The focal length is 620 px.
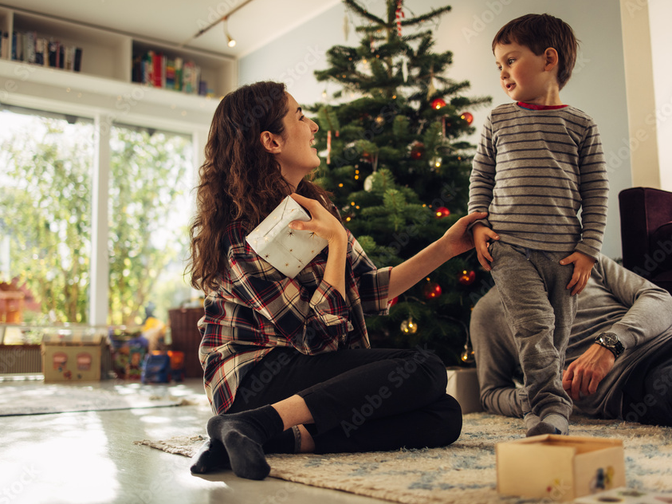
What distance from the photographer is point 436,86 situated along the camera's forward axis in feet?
10.1

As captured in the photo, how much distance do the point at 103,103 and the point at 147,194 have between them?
2.59ft

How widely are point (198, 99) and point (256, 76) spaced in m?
0.52

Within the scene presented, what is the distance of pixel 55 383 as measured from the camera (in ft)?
12.1

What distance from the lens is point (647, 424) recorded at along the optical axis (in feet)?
5.15

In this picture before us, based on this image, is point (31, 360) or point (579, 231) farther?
point (31, 360)

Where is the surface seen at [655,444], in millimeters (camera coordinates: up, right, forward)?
(-395, 655, 1278)

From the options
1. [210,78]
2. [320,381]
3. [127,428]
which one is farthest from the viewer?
[210,78]

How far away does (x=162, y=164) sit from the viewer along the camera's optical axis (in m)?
5.20

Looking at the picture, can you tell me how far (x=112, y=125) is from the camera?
4.99 meters

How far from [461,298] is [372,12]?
2.60 meters

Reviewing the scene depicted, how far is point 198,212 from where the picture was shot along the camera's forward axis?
4.92 ft

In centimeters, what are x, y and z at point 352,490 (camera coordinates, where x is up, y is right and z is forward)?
(-37, 3, 96)

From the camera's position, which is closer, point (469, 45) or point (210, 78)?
point (469, 45)

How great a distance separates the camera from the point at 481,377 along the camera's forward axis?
75.2 inches

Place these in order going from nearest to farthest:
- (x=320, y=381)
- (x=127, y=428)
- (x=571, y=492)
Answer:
(x=571, y=492)
(x=320, y=381)
(x=127, y=428)

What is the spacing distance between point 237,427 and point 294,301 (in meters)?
0.30

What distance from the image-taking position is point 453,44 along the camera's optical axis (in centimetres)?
355

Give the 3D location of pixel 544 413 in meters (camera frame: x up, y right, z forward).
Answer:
(-0.35, 0.45, 1.33)

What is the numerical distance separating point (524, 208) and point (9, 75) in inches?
169

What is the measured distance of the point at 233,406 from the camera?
1.31 m

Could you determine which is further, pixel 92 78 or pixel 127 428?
pixel 92 78

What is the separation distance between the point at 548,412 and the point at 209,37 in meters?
4.52
